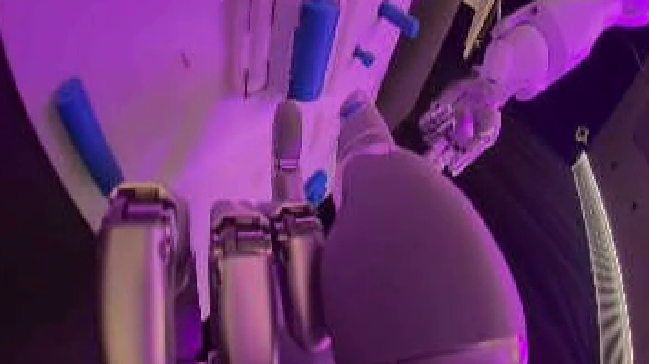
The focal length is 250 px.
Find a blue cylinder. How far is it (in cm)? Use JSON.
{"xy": [313, 39], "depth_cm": 15.2}
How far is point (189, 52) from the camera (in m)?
0.114
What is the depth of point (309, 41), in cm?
15.2
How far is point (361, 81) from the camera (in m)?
0.311
